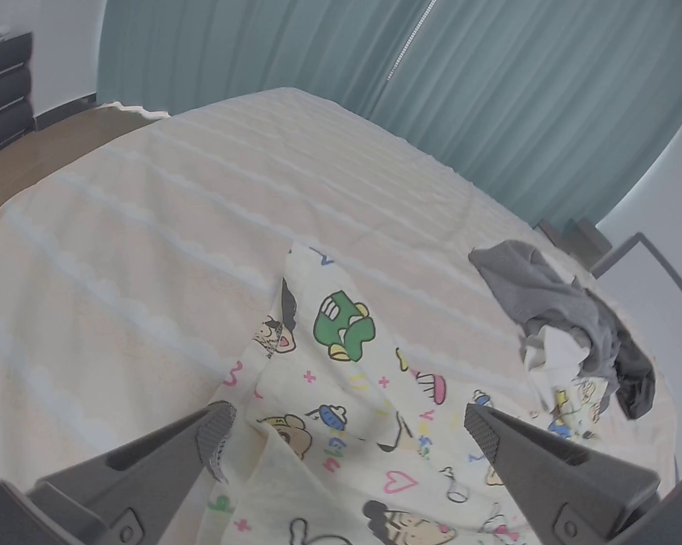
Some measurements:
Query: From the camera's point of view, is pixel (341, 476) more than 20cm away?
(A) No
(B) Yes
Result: (A)
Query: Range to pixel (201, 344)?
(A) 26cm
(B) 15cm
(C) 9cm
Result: (B)
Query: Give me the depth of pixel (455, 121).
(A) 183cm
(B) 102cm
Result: (B)
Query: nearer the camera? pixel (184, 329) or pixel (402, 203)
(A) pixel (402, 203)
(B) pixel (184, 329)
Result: (B)
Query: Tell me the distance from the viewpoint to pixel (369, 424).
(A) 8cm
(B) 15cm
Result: (B)
